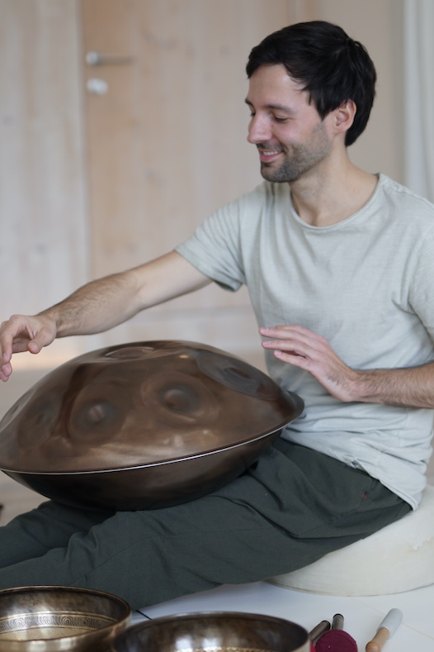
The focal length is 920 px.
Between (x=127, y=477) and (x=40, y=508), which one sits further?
(x=40, y=508)

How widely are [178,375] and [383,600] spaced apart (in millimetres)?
525

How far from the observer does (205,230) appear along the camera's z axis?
74.6 inches

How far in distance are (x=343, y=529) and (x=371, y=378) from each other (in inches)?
10.2

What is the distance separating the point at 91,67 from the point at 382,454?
3.27 m

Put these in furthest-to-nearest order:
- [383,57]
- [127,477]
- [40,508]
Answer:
[383,57] → [40,508] → [127,477]

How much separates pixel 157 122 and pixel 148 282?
2.77 m

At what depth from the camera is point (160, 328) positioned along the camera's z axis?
4.64 meters

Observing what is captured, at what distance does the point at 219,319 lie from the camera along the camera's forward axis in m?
4.73

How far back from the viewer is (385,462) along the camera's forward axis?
63.4 inches

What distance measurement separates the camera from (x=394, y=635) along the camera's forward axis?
1.43m

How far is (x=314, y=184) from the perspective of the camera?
5.67 ft

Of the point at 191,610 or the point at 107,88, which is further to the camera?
the point at 107,88

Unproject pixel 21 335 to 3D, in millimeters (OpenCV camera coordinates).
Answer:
(-351, 16, 1646)

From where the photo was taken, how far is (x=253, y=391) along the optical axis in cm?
158

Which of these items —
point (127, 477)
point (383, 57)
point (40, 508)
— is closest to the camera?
point (127, 477)

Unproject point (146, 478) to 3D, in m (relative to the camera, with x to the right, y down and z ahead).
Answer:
(-0.11, 0.24, 1.43)

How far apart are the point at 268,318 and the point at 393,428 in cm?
33

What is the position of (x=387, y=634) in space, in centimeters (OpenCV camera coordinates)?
(25, 46, 137)

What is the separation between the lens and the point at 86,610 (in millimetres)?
1287

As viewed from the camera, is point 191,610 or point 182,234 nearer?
point 191,610

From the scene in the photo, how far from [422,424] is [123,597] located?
629 millimetres

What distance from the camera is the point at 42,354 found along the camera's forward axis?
4.43 meters
